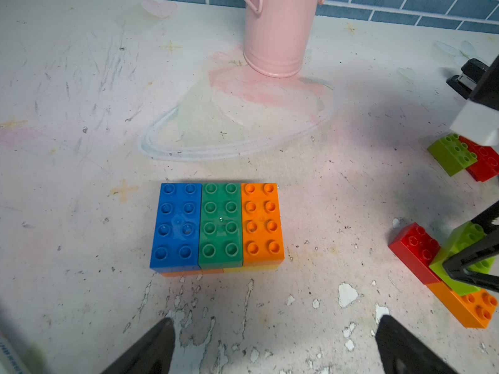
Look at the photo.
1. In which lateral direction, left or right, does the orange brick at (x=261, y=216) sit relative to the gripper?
Should be left.
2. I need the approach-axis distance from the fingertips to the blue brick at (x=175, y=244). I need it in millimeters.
Estimated 61 millimeters.
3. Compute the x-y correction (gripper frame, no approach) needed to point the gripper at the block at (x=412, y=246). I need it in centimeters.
Shift 13.1 centimeters to the right and 4.0 centimeters down.
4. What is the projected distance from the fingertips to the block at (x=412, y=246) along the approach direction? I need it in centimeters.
I'd say 9.8 centimeters.
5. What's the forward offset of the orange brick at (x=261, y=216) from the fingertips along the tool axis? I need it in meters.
Around 0.086 meters to go.
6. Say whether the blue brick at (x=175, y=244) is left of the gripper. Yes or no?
yes
